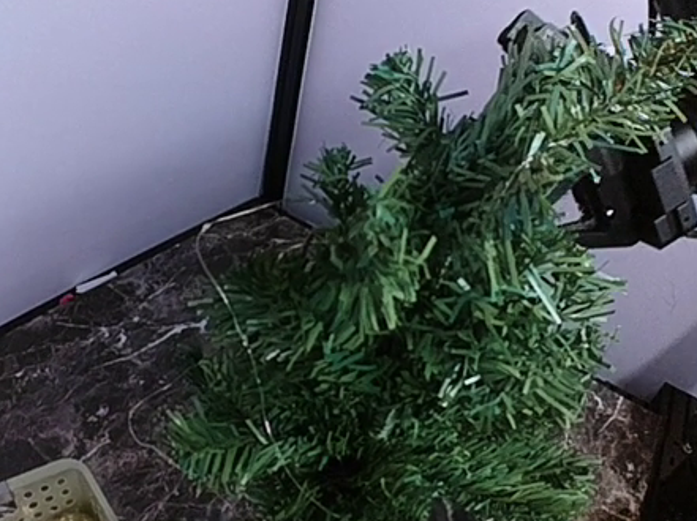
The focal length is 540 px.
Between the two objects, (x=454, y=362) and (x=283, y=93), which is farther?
(x=283, y=93)

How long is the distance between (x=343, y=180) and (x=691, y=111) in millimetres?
213

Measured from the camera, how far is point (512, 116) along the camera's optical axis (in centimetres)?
15.1

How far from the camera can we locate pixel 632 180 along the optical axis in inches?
10.69

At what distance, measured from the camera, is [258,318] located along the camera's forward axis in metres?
0.203

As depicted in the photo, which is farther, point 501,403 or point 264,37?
point 264,37

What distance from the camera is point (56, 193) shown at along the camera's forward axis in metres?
0.577

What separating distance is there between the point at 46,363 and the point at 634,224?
1.866 ft

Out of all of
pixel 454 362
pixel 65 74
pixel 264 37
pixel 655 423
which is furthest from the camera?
pixel 264 37

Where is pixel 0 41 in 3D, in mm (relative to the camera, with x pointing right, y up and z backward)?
(-340, 214, -426)

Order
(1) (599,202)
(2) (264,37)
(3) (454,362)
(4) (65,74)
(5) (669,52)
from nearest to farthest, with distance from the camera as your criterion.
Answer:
(5) (669,52) → (3) (454,362) → (1) (599,202) → (4) (65,74) → (2) (264,37)

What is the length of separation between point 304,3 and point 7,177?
50.5 centimetres

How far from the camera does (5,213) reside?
524 millimetres

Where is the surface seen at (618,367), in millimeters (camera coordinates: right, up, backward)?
(407, -161, -739)

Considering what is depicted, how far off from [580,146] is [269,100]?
76.1cm

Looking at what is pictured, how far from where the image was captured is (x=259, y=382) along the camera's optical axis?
0.220 metres

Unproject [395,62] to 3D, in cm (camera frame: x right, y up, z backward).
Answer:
(1.8, 7.1, -18.7)

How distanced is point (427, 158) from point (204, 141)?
0.647 metres

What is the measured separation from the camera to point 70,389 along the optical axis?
0.512 metres

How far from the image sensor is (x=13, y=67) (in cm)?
45.2

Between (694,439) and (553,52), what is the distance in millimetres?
516

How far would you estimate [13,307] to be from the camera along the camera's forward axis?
0.586 m

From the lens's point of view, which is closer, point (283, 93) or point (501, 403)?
point (501, 403)
